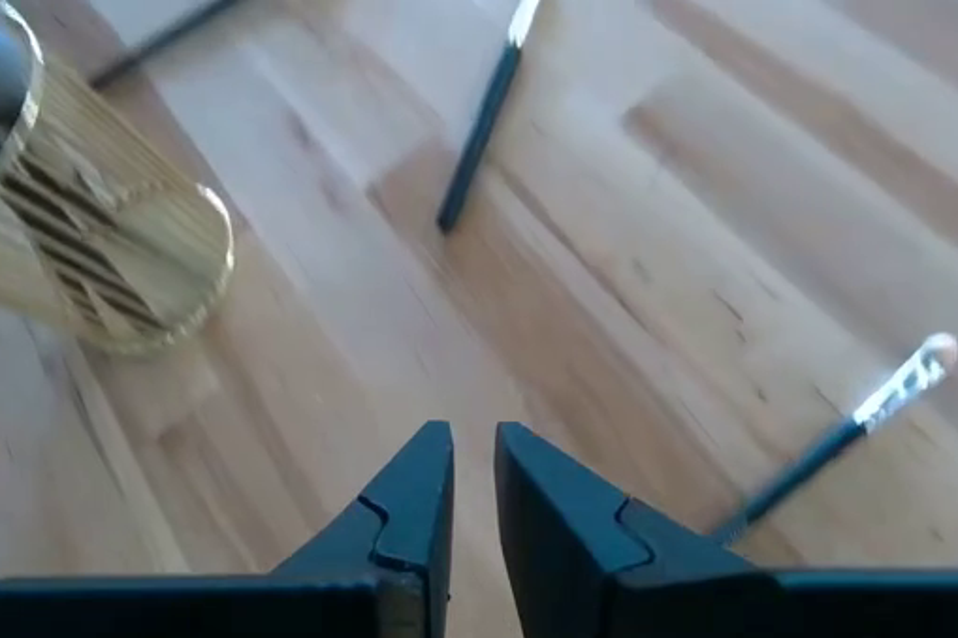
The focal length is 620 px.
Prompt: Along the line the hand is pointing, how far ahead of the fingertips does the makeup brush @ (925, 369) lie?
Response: In the pointing direction, the distance still to close between the jaws and the makeup brush @ (925, 369) is 2.9 inches.

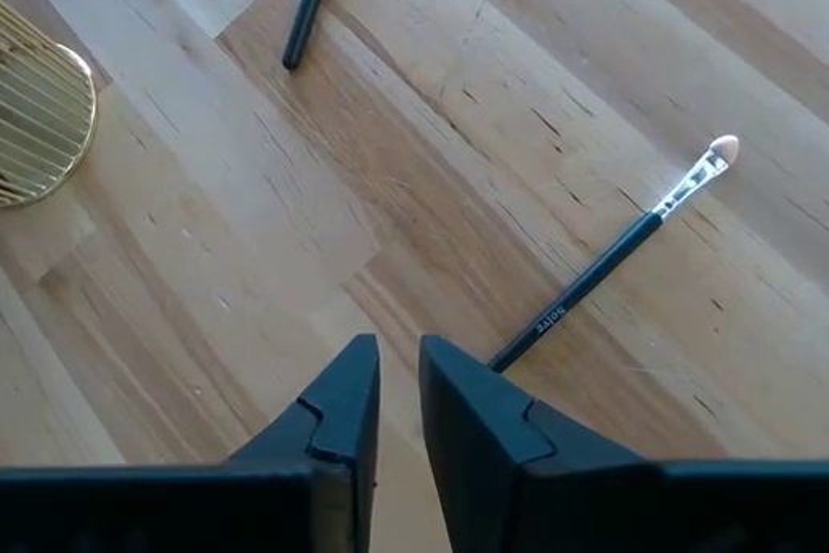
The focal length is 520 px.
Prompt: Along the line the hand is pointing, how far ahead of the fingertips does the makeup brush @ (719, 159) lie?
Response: In the pointing direction, the distance still to close between the jaws and the makeup brush @ (719, 159) is 3.4 inches.

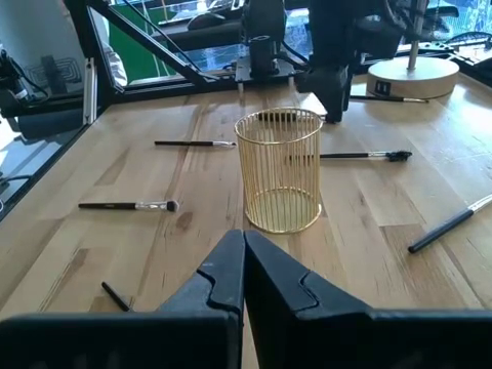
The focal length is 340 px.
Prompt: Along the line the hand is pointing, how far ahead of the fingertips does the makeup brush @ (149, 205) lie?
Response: In the pointing direction, the distance still to close between the jaws and the makeup brush @ (149, 205) is 10.7 inches.

